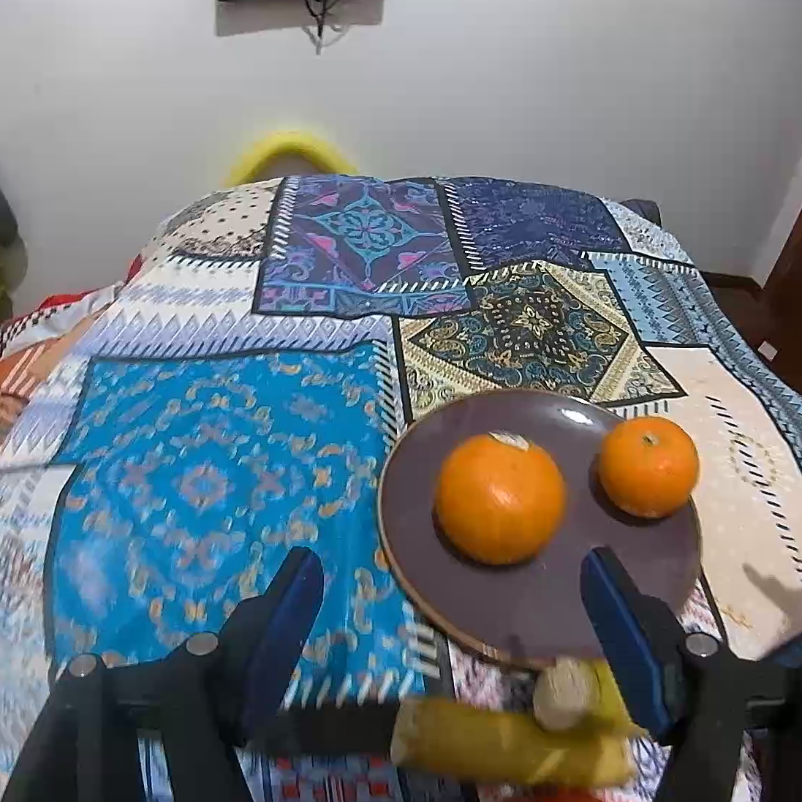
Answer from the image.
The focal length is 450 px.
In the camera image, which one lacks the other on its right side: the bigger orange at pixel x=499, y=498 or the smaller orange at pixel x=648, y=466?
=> The smaller orange.
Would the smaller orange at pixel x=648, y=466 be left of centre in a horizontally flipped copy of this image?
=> Yes.
